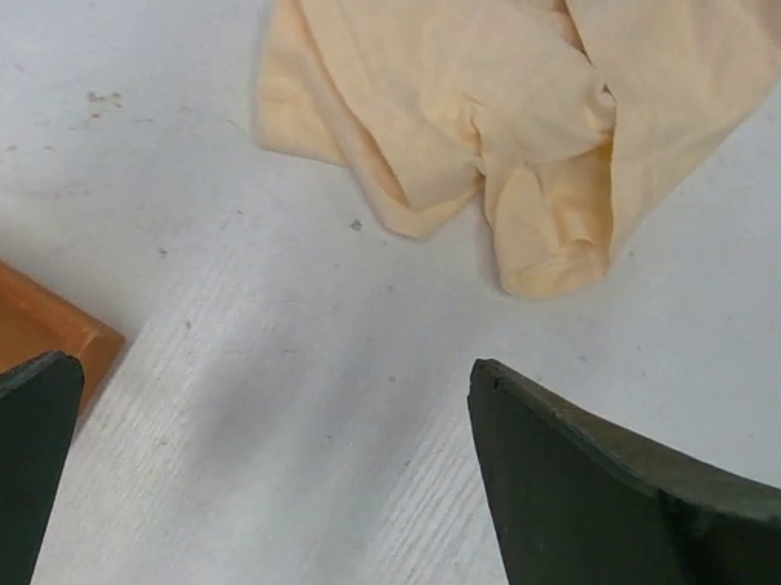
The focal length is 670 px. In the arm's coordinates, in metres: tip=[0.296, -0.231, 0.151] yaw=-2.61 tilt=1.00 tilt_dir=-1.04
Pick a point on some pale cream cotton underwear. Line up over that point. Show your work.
Pale cream cotton underwear: pixel (549, 83)
Going straight down, the gripper lands at: (286, 372)
Error right in the image ≈ 0.108 m
Error up in the image ≈ 0.119 m
Image right, in the arm's axes = (cos(yaw), sin(yaw)) = (cos(-2.61), sin(-2.61)) = (-0.862, -0.507)
Image up, in the arm's axes = (-sin(yaw), cos(yaw)) = (0.507, -0.862)
Move = error right · image right + error up · image up = 0.108 · (-0.862, -0.507) + 0.119 · (0.507, -0.862) = (-0.033, -0.157) m
New position = tip + move = (0.296, -0.231) + (-0.033, -0.157) = (0.263, -0.388) m
Length of the move = √((-0.033)² + (-0.157)²) = 0.160 m
Already lined up (within 0.02 m)? 0.160 ≥ 0.02, so no
